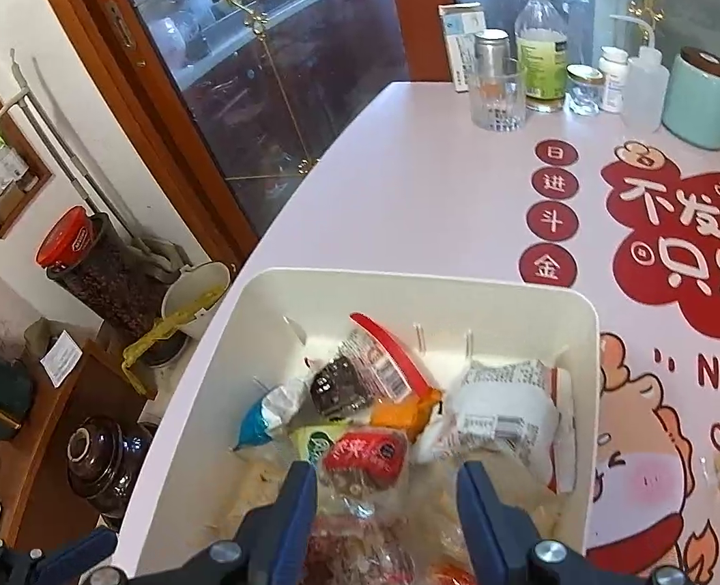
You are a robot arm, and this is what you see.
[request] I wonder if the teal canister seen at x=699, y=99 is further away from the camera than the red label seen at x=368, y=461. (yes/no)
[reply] yes
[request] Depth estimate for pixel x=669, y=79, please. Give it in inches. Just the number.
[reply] 15.9
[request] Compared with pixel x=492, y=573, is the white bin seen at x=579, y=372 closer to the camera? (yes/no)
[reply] no
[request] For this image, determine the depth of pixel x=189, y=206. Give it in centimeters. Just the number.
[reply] 113.3
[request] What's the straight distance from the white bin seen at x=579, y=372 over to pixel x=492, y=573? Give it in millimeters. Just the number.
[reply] 196
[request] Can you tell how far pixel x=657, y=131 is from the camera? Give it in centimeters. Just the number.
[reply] 45.4
